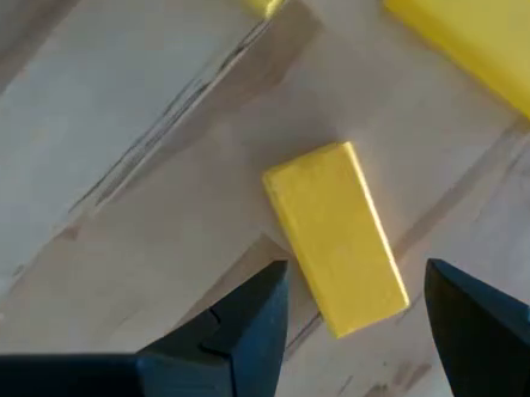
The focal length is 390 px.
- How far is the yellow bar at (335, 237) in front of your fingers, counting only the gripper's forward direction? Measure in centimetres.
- About 1.6 cm.
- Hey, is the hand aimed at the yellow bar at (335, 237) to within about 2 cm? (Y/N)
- Y.
